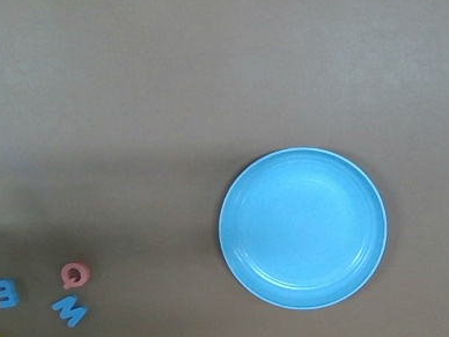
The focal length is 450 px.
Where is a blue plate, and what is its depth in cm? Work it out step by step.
Position in the image: (302, 224)
Endpoints: (219, 228), (385, 228)
Size in the image = 385 - 219 = 166 px
Physical size ≈ 19.8 cm
Depth = focal length · physical size / size in the image = 450 · 19.8 / 166 = 53.7 cm
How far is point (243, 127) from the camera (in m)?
0.530
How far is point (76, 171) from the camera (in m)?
0.545
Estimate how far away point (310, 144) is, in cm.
53.1
